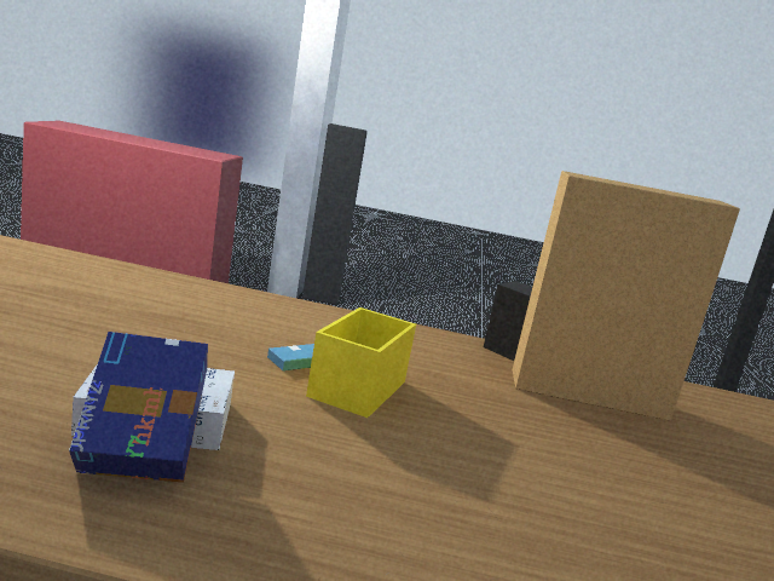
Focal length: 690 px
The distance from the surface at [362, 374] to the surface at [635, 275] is 27.6 centimeters.
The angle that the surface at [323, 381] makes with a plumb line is 0°.
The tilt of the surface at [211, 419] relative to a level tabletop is 89°.
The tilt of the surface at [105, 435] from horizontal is 34°.
